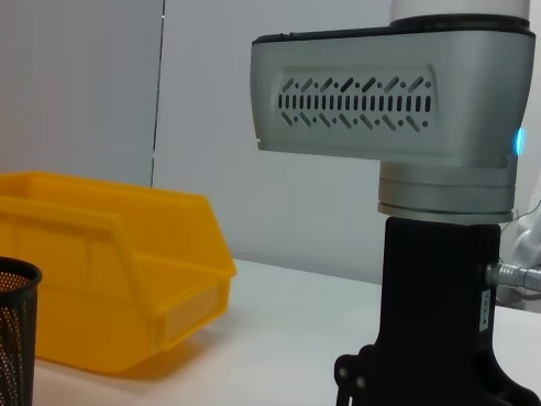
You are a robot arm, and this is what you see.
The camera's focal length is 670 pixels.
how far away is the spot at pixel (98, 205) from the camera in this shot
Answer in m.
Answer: 0.599 m.
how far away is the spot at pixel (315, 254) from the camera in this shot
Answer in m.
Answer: 0.861 m.
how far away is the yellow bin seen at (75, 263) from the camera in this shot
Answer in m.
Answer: 0.465 m.
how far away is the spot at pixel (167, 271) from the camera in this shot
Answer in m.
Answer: 0.575 m.
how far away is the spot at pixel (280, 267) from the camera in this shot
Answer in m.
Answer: 0.843 m.
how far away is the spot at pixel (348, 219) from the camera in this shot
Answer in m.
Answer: 0.844 m.
